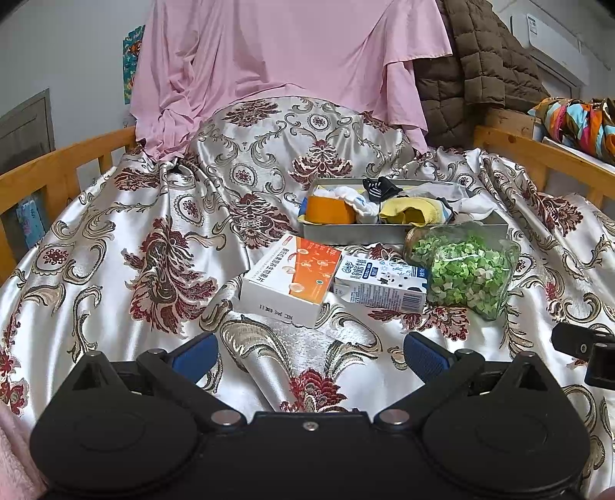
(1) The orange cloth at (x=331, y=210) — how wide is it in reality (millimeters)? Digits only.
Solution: 42
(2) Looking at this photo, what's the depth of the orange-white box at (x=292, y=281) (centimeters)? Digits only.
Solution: 27.8
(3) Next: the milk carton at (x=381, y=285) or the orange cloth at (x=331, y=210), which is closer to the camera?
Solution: milk carton
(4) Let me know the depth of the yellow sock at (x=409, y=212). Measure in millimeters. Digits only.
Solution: 418
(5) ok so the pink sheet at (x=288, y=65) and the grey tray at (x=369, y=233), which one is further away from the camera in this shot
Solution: pink sheet
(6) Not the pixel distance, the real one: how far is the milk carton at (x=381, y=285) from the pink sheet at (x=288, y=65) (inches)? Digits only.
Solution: 40.4
